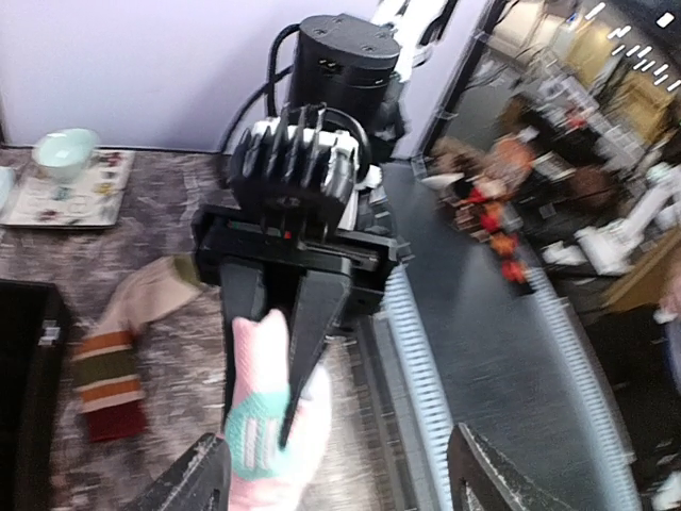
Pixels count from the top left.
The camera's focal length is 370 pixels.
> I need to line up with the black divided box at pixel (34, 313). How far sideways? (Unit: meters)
Left by 0.366 meters
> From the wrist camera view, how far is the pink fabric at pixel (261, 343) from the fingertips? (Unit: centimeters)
5.9 centimeters
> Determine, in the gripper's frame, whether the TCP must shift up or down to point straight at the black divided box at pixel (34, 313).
Down
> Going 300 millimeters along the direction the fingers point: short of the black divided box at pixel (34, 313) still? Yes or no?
No
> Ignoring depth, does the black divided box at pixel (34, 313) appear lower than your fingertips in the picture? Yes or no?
No
